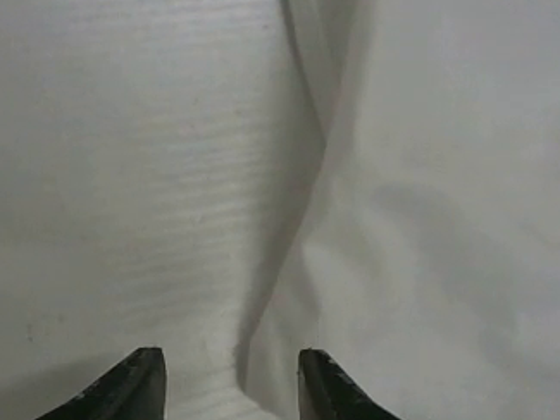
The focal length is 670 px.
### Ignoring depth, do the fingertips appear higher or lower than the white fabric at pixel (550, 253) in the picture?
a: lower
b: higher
a

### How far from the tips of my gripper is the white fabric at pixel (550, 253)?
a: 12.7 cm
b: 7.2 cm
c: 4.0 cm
a

